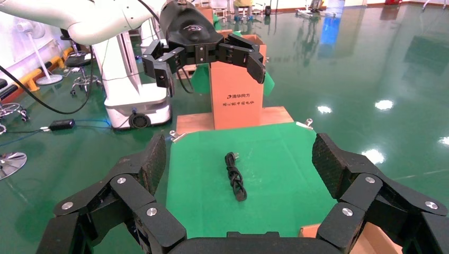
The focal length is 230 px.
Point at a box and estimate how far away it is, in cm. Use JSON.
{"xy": [236, 90], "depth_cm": 168.5}
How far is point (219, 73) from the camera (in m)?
1.598
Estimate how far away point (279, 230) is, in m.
0.602
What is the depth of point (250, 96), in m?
1.728
